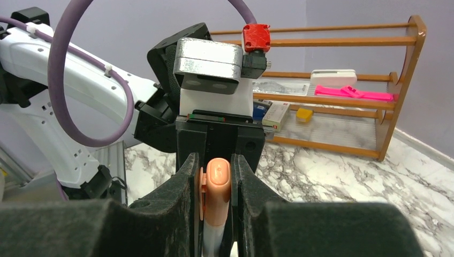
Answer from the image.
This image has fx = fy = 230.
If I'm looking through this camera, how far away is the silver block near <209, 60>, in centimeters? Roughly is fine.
14 centimeters
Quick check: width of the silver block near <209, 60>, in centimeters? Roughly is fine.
4 centimeters
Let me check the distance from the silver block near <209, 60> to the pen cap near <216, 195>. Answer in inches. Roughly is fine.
3 inches
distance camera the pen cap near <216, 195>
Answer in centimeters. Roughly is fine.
12 centimeters
